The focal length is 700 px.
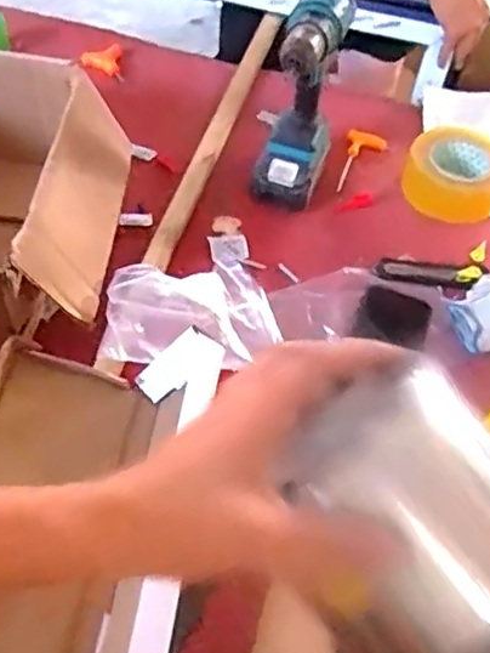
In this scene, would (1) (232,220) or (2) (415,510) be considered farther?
(1) (232,220)

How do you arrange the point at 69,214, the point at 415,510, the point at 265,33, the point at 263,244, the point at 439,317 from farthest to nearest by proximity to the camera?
the point at 265,33 > the point at 263,244 > the point at 439,317 > the point at 69,214 > the point at 415,510

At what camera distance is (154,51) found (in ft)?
3.568

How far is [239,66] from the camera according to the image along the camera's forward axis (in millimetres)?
1045

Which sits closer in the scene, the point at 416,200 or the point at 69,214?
the point at 69,214

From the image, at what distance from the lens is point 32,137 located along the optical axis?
907 mm

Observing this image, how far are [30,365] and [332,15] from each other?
47.1cm

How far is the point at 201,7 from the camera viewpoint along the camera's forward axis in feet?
8.464

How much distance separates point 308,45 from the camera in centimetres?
71.5

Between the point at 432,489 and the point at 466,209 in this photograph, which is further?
the point at 466,209

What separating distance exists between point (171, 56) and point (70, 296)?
569 millimetres

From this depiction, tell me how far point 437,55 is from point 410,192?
1.137ft

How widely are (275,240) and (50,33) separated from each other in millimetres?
567

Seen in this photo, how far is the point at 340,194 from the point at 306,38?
242mm

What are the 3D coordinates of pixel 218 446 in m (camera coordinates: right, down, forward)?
(-0.011, 0.050, 0.289)

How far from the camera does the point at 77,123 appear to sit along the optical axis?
743 millimetres

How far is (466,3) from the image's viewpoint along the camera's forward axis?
105.7cm

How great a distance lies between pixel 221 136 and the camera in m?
0.970

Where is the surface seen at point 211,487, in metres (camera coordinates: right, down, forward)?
(-0.013, 0.064, 0.277)

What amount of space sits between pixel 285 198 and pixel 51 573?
2.216 ft

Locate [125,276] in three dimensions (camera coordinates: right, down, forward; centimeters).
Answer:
(-12.5, -5.2, 72.9)

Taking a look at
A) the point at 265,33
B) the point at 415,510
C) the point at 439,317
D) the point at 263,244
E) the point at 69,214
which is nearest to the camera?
the point at 415,510

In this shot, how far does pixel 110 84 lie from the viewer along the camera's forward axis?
41.27 inches
